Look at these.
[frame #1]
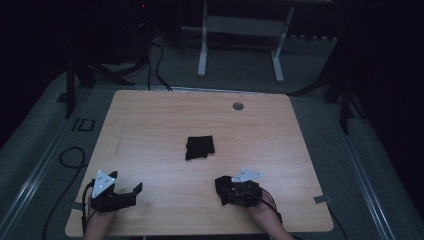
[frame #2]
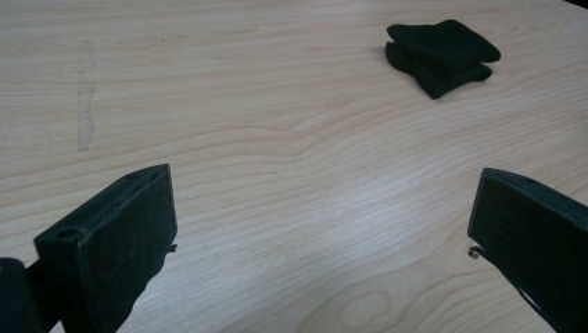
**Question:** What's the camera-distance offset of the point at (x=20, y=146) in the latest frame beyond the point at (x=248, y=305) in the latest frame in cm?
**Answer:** 5.0 centimetres

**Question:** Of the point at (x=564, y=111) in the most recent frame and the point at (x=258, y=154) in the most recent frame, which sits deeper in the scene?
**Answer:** the point at (x=564, y=111) in the most recent frame

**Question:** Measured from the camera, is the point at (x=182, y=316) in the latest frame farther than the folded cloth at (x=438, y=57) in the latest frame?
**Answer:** nope

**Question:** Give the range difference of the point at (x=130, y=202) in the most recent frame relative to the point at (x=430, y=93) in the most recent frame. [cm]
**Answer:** -18.4 centimetres

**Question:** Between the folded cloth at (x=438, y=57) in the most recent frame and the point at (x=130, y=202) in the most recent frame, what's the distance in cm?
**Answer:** 26.4 centimetres

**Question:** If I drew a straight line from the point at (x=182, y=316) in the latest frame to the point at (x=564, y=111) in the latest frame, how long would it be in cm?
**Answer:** 32.7 centimetres

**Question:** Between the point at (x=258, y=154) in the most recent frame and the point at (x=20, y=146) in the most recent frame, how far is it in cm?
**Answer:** 13.8 centimetres

